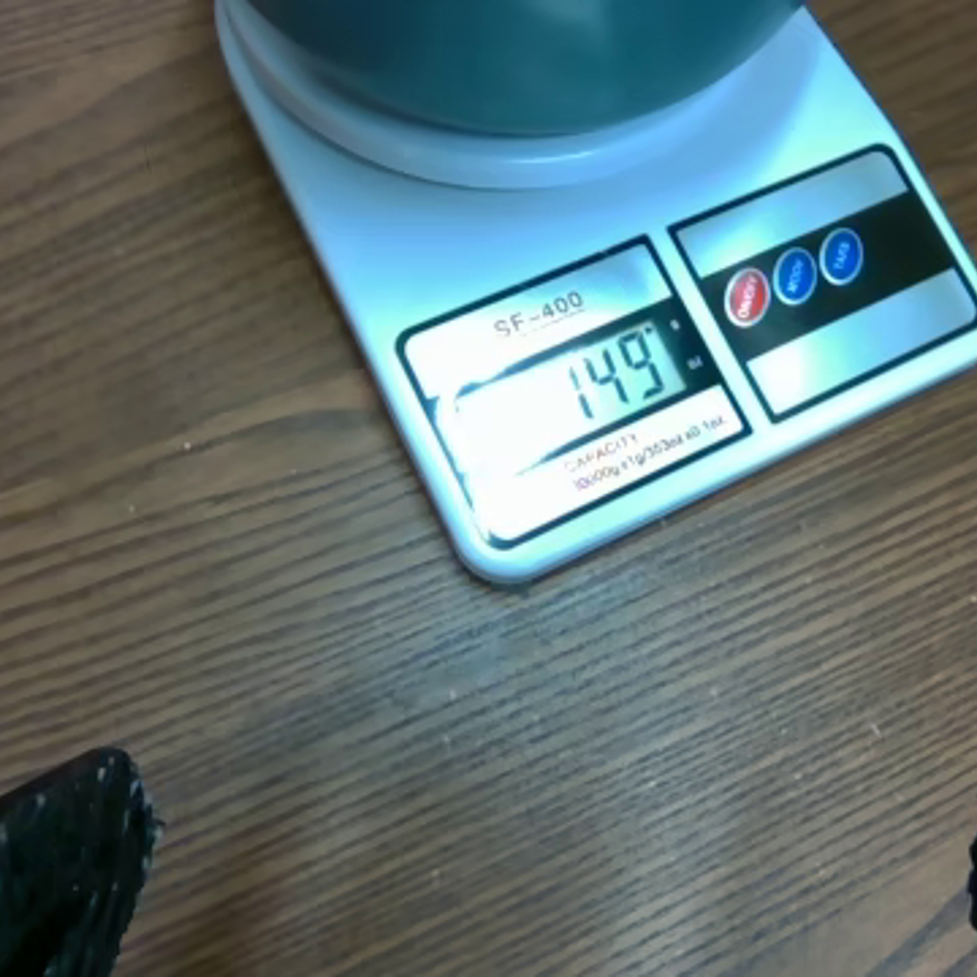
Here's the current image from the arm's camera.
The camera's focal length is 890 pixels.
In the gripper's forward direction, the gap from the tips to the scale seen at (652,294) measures 0.142 m.
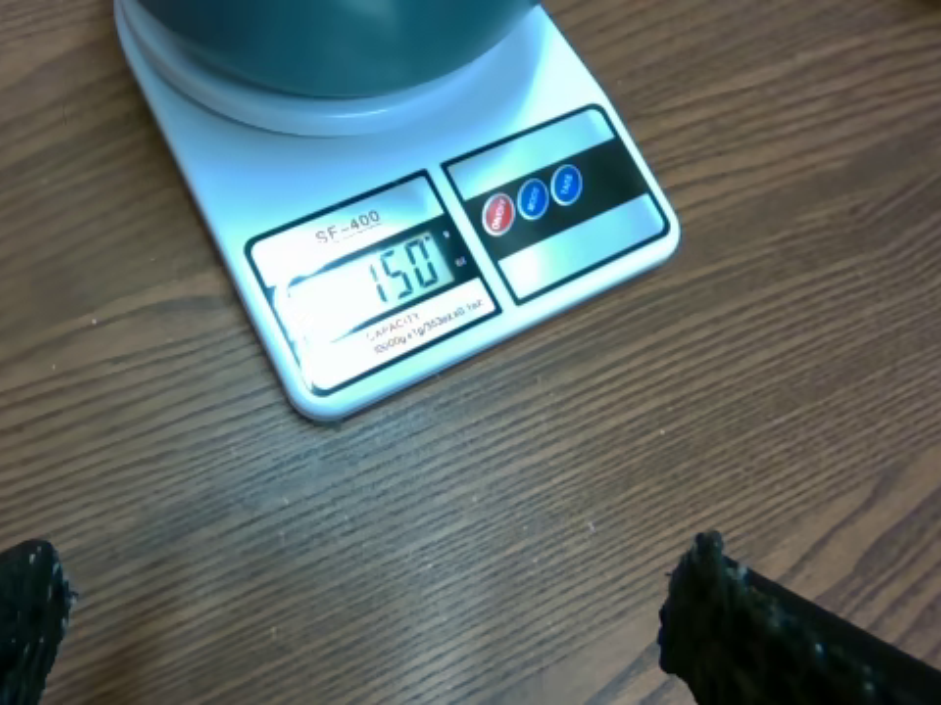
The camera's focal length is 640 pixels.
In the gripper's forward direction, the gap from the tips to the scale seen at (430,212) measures 0.142 m.
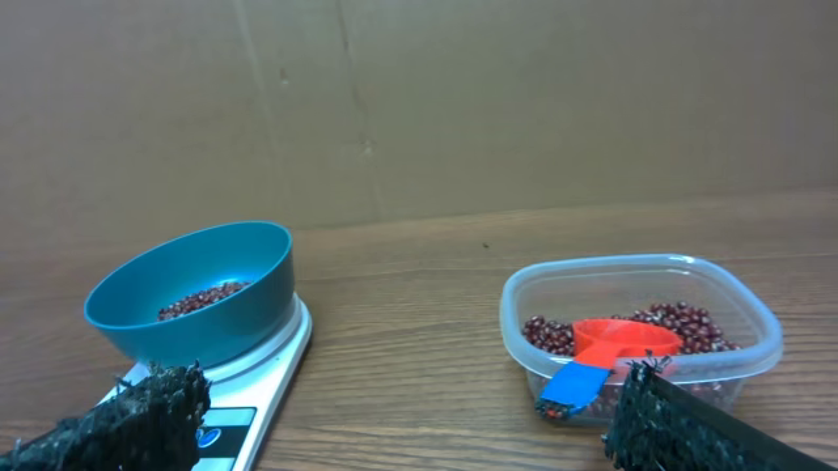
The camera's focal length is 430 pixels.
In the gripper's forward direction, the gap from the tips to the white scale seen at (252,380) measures 0.189 m.
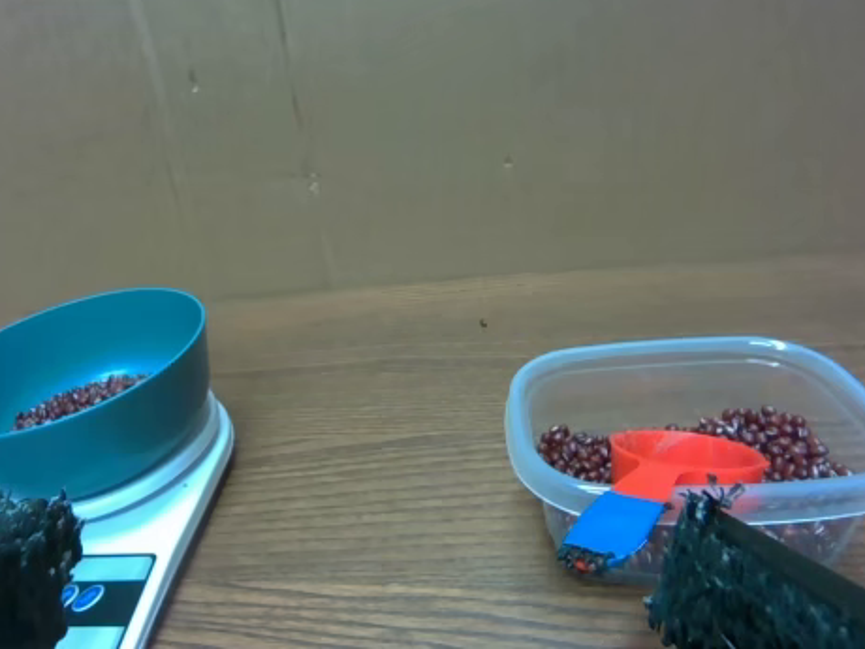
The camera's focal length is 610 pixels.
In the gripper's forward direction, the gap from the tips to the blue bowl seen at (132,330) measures 0.321 m.
